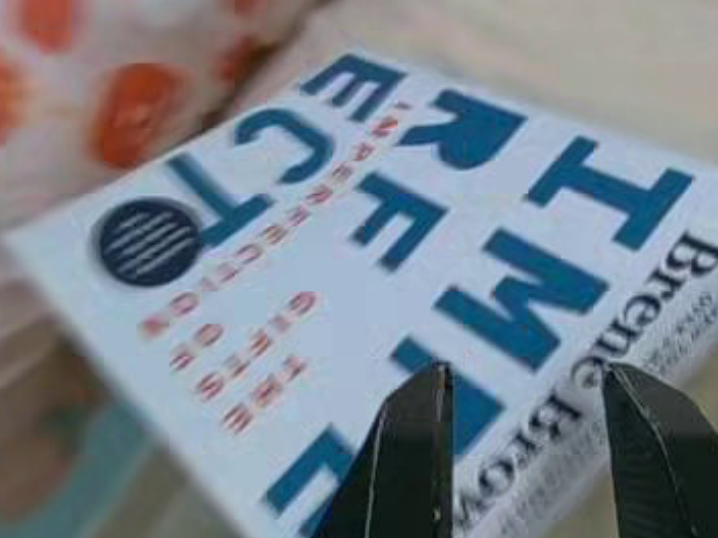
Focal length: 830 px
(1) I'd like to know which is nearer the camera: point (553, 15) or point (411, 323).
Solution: Point (411, 323).
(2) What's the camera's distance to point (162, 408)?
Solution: Approximately 24.8cm.
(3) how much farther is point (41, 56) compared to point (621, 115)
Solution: Approximately 11.9cm.
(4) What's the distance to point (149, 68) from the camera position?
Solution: Approximately 36.5cm.
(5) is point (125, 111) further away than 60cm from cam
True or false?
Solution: False.
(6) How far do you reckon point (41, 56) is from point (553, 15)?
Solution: Approximately 20.7cm.
